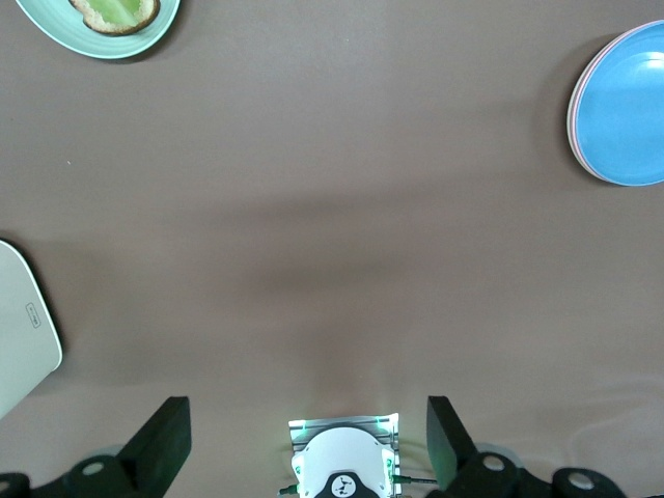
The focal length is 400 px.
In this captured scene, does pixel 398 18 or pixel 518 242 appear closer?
pixel 398 18

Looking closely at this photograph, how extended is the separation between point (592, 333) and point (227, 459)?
26.94 inches

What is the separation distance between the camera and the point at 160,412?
0.14 m

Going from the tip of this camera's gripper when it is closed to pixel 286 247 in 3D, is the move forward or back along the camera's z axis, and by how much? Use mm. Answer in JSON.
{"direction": "forward", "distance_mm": 432}

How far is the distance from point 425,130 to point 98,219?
18.82 inches

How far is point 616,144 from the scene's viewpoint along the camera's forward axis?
553 millimetres

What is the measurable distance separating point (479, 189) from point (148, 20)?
47.7 centimetres

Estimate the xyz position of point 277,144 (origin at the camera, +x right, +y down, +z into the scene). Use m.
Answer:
(-0.078, -0.147, 0.543)

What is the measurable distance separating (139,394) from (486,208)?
64.4cm

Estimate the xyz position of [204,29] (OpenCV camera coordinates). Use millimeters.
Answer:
(-161, -276, 491)

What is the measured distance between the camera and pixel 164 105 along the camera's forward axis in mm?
521

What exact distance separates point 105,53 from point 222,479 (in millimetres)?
734

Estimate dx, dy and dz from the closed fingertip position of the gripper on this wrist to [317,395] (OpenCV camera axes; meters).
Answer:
(-0.020, 0.185, 0.533)

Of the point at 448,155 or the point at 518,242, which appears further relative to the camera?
the point at 518,242

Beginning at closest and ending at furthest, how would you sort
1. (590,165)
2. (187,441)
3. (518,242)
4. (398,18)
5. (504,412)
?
(187,441), (398,18), (590,165), (518,242), (504,412)

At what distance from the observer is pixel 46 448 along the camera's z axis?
721 millimetres

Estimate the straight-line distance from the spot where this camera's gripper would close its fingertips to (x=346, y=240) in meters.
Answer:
0.44

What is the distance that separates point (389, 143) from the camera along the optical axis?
0.55m

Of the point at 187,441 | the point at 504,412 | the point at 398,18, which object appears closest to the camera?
the point at 187,441

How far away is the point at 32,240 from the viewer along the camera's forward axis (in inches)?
22.79

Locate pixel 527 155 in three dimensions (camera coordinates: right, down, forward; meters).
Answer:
(0.269, -0.138, 0.560)

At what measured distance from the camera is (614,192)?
58.3 centimetres

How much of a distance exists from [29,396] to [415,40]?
32.41 inches

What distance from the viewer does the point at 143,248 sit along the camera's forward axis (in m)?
0.59

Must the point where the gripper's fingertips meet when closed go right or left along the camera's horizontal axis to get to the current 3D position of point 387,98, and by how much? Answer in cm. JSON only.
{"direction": "right", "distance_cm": 7.9}

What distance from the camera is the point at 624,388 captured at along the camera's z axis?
0.71m

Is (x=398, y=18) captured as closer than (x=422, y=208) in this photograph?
Yes
